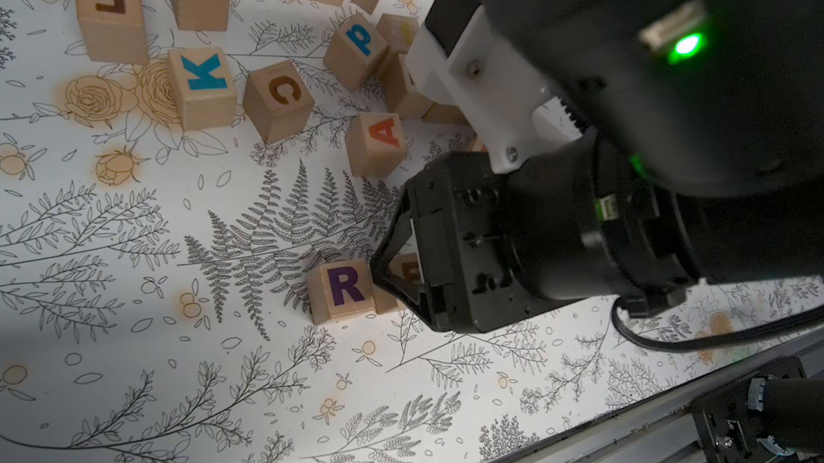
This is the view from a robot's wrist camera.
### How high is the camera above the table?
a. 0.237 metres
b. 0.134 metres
a.

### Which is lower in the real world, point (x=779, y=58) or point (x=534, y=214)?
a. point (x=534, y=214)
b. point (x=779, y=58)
a.

